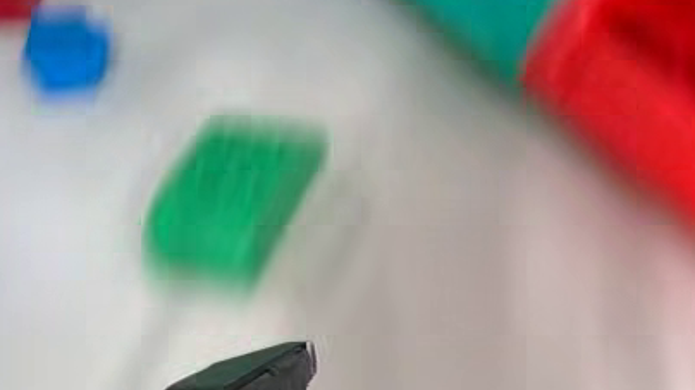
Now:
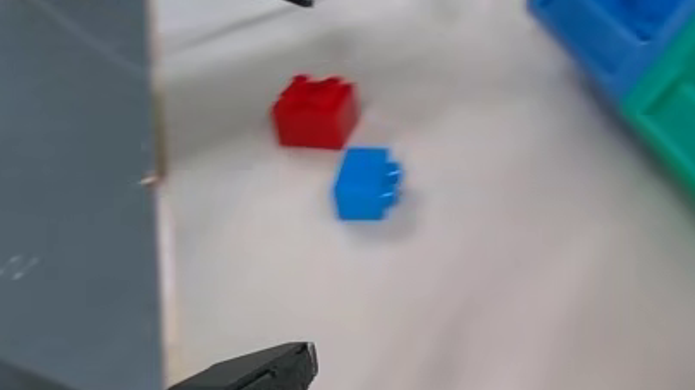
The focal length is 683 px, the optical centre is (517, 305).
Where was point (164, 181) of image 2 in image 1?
out of view
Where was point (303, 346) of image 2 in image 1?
on the gripper
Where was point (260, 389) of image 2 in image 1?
on the gripper
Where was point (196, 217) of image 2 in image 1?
out of view
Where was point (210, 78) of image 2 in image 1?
out of view
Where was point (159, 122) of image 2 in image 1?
out of view
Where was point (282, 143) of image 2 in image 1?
out of view
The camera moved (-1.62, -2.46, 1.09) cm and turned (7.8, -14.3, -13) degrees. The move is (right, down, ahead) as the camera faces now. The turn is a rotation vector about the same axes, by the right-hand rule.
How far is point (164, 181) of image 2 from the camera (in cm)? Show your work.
Match in image 1: out of view, so can't triangulate
Depth ≈ 28.7 cm
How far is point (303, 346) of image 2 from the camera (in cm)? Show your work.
Match in image 1: it moves with the camera, so can't triangulate
Depth ≈ 9.8 cm
